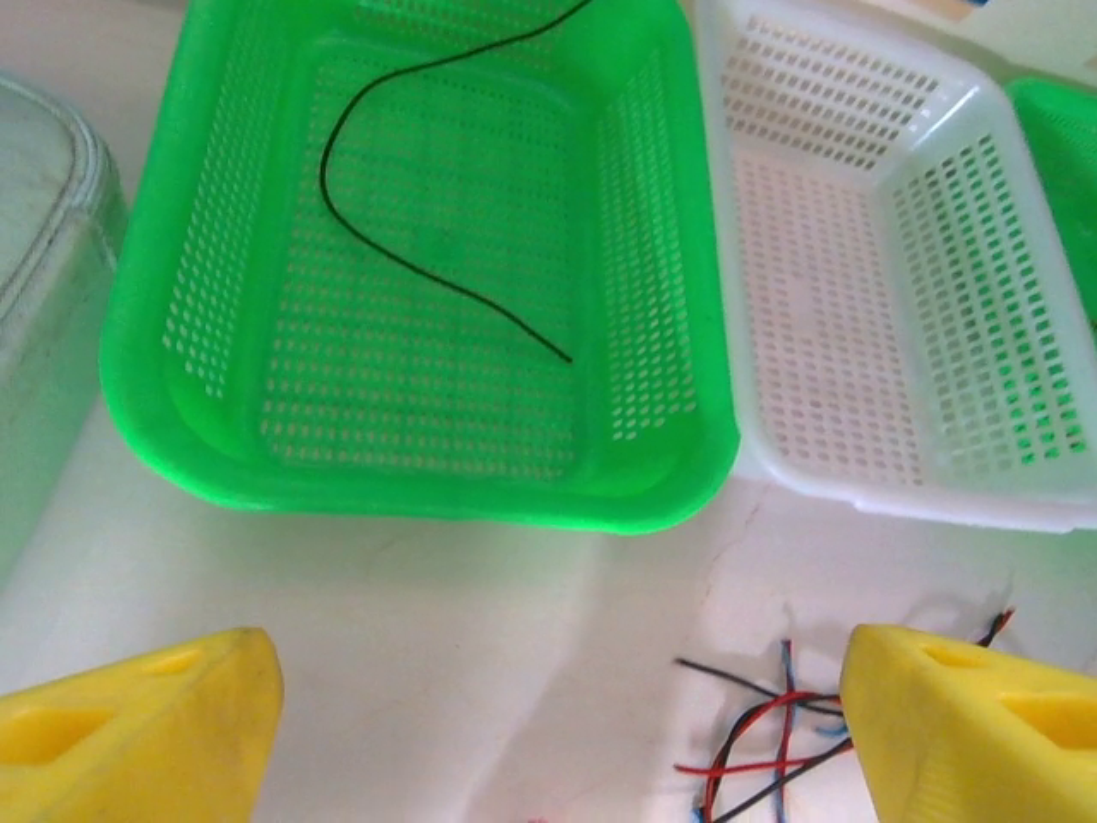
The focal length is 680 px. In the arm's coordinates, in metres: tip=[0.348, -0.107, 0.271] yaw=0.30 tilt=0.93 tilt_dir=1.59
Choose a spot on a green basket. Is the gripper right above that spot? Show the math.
Green basket: at (287, 372)
Going straight down, the gripper lands at: (374, 701)
Offset right in the picture ≈ -0.061 m
Offset up in the picture ≈ 0.158 m
Picture right, in the arm's axes = (cos(yaw), sin(yaw)) = (cos(0.30), sin(0.30)) = (0.955, 0.296)
Picture up, in the arm's axes = (-sin(yaw), cos(yaw)) = (-0.296, 0.955)
Move = offset right × picture right + offset up × picture up = -0.061 × (0.955, 0.296) + 0.158 × (-0.296, 0.955) = (-0.105, 0.133) m
Target = tip + move = (0.348, -0.107) + (-0.105, 0.133) = (0.243, 0.026) m
Distance to move = √((-0.105)² + 0.133²) = 0.169 m
Lined up (within 0.02 m)? 0.169 ≥ 0.02, so no
